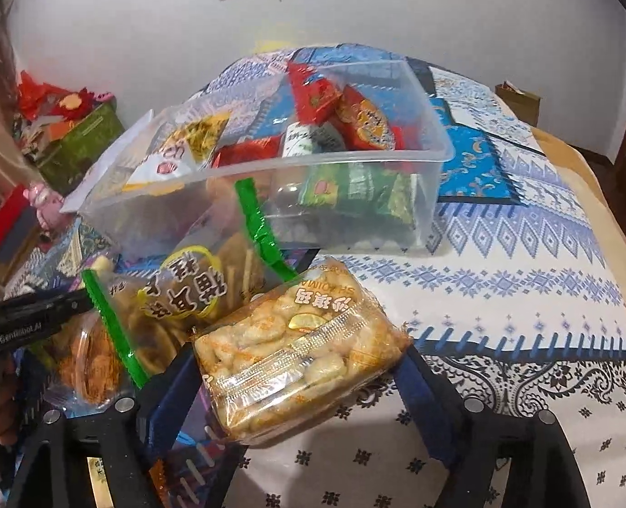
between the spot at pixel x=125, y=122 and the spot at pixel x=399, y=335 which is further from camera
That would be the spot at pixel x=125, y=122.
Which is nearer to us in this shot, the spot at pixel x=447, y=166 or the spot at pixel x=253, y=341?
The closer one is the spot at pixel x=253, y=341.
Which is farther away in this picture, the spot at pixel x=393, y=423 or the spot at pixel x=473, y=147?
I'd go with the spot at pixel x=473, y=147.
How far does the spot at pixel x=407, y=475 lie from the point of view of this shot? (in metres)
It's roughly 0.078 metres from the lens.
